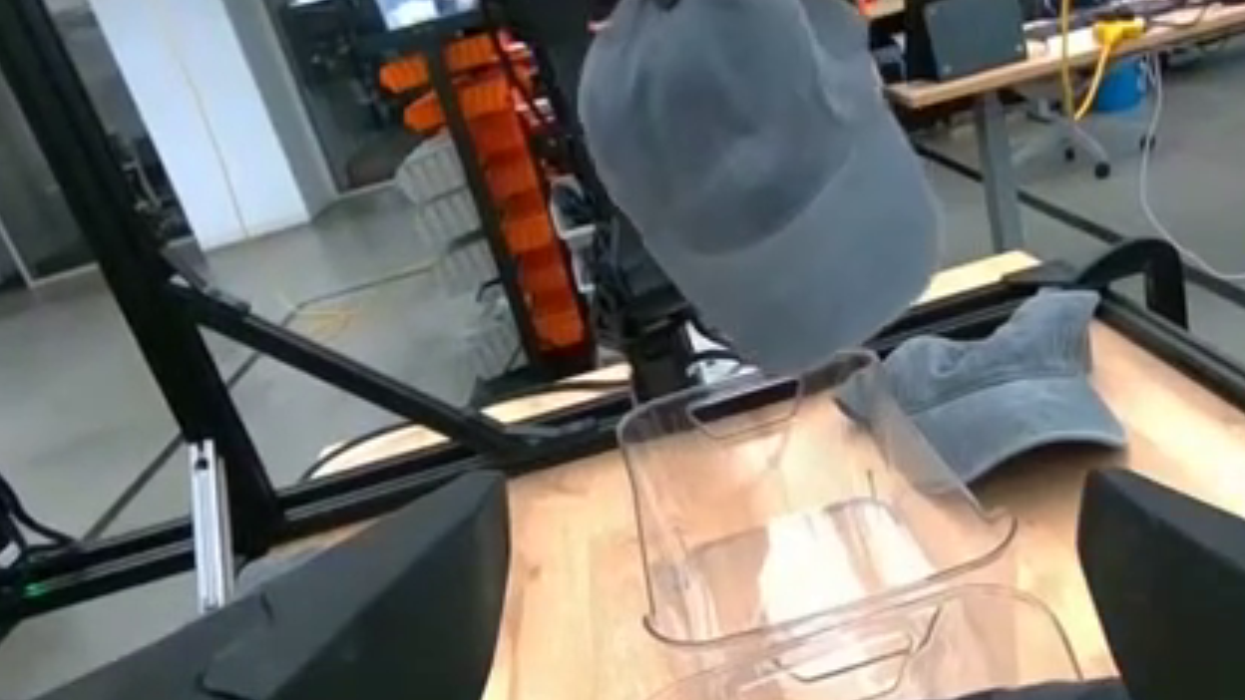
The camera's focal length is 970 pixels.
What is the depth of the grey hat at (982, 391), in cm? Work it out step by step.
Actual size ≈ 13.6 cm
Edge pixels: (905, 409), (1089, 367)
Size in pixels = sqrt((1089 - 905)^2 + (409 - 367)^2) = 189 px
Depth = focal length * actual size / size in pixels = 970 * 13.6 / 189 = 69.8 cm
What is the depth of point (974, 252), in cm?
336.7
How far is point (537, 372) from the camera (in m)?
3.023
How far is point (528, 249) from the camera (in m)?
2.867
